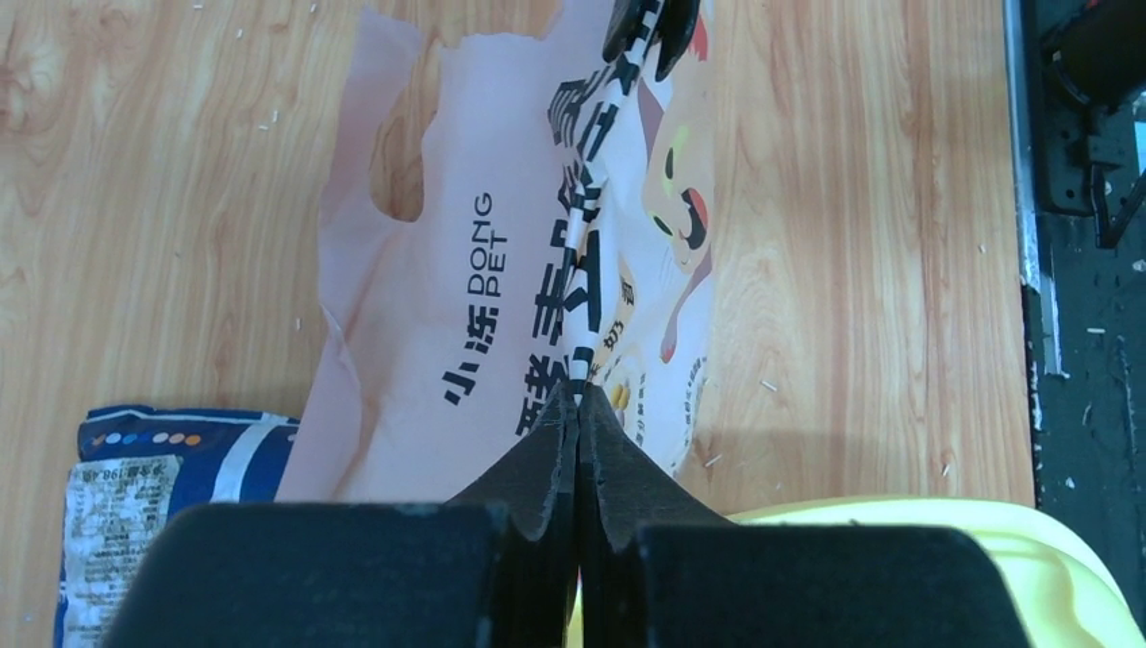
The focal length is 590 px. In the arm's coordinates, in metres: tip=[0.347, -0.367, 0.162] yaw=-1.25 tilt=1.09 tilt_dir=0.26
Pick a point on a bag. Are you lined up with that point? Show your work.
Bag: pixel (487, 316)
Where the gripper would land if lowered vertically: (543, 421)
Error right in the picture: about -0.024 m
Error up in the picture: about 0.025 m
Picture right, in the arm's axes = (cos(yaw), sin(yaw)) = (cos(-1.25), sin(-1.25)) = (0.315, -0.949)
Picture up, in the arm's axes = (-sin(yaw), cos(yaw)) = (0.949, 0.315)
Move = error right * picture right + error up * picture up = -0.024 * (0.315, -0.949) + 0.025 * (0.949, 0.315) = (0.016, 0.031) m
Target = tip + move = (0.347, -0.367) + (0.016, 0.031) = (0.363, -0.336) m
Distance to move = sqrt(0.016^2 + 0.031^2) = 0.035 m
Lined up (within 0.02 m)? 0.035 >= 0.02, so no
